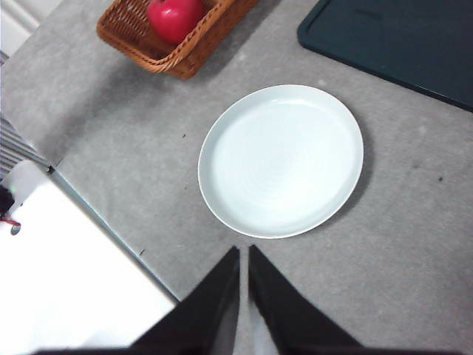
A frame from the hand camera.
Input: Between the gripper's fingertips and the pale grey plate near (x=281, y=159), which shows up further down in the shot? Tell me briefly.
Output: The gripper's fingertips are further down in the shot.
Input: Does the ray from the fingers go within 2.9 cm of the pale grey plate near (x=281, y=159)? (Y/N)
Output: N
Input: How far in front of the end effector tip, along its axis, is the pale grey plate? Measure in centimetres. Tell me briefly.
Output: Approximately 25.7 cm.
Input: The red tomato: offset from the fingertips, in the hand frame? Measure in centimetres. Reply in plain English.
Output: 9.4 cm to the left, 10.8 cm up and 39.9 cm forward from the fingertips.
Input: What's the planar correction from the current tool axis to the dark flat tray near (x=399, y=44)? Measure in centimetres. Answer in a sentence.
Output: The sideways and vertical offset from the gripper's axis to the dark flat tray near (x=399, y=44) is 17.9 cm to the right and 7.4 cm up.
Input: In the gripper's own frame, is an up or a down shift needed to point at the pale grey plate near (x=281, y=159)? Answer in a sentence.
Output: In the tool frame, the vertical direction toward the pale grey plate near (x=281, y=159) is down.
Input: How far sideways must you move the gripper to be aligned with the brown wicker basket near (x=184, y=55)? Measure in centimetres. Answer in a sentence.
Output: That's 7.3 cm to the left.
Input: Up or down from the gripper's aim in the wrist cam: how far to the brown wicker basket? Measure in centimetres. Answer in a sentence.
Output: It's 6.2 cm up.
